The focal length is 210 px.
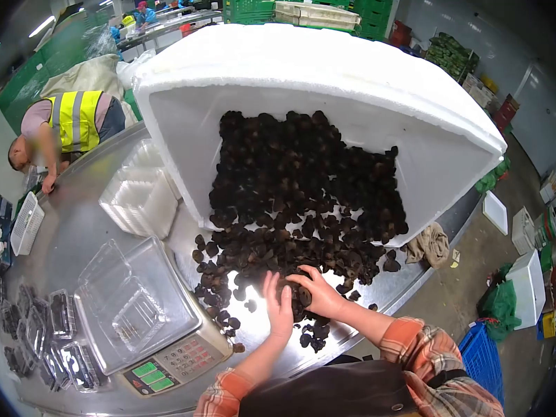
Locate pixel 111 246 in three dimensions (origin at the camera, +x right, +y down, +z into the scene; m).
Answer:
(-0.422, 0.094, 0.414)

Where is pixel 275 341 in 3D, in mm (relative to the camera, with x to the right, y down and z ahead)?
(-4, 270, 373)

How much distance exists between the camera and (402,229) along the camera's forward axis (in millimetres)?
502

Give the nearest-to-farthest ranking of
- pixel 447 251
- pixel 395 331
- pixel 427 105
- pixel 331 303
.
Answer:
pixel 427 105
pixel 395 331
pixel 331 303
pixel 447 251

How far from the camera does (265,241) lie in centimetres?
51.7

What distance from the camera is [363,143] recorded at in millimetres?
598

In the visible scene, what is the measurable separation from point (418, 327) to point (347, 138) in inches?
20.81

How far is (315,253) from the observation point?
0.52 m

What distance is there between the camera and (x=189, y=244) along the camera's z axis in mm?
570

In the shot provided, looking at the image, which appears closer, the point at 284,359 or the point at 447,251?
the point at 284,359

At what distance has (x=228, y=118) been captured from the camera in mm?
544

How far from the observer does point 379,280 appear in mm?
530

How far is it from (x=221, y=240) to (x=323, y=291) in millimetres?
286

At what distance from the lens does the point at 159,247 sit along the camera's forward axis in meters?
0.43

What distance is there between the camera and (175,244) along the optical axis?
1.841ft

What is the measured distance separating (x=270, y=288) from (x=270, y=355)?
0.15m

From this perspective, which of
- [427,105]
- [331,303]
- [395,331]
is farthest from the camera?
[331,303]

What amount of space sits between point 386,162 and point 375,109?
0.17 metres

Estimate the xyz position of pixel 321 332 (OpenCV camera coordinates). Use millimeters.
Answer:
(107, 300, 446)

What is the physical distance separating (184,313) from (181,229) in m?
0.28

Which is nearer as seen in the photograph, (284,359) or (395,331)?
(395,331)

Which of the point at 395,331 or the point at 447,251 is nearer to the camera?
the point at 395,331

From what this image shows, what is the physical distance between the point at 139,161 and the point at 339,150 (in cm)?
61.7
